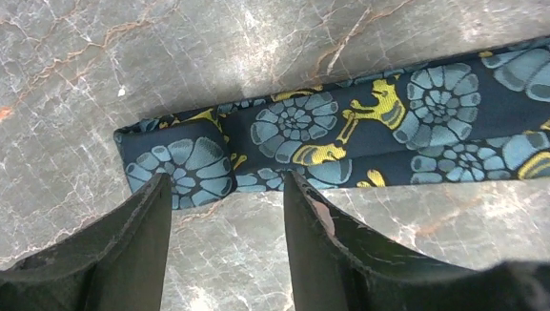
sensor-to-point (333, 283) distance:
7.9 cm.
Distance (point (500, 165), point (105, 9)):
19.7 cm.
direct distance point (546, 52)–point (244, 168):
13.2 cm.
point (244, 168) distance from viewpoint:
20.5 cm.
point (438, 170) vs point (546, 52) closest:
Point (546, 52).
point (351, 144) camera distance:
18.7 cm.
